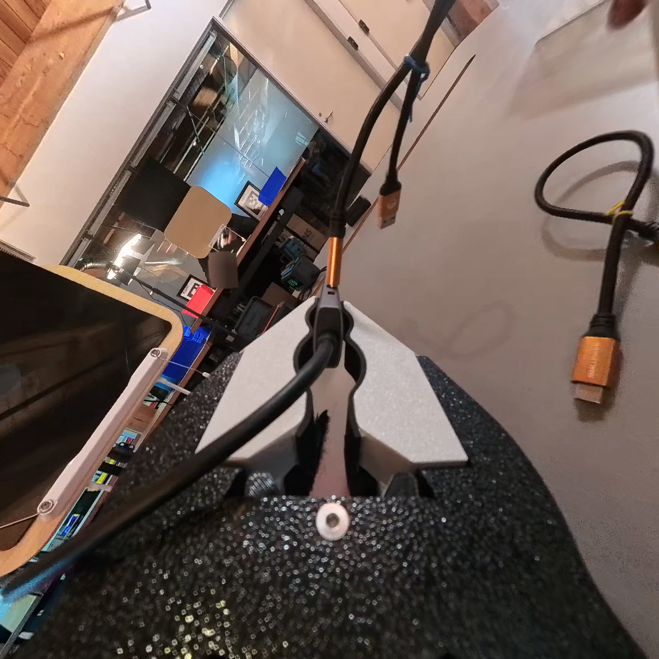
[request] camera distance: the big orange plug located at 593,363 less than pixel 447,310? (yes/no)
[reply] Yes.
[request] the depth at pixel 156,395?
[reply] Around 244.1 cm.
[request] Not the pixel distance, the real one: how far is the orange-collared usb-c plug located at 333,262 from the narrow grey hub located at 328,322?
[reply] Around 3.5 cm.
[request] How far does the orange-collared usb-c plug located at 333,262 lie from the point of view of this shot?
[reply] Around 12.2 cm.
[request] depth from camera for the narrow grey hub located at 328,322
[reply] Around 10.0 cm.
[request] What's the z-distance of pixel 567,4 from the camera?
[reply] Around 27.8 cm.
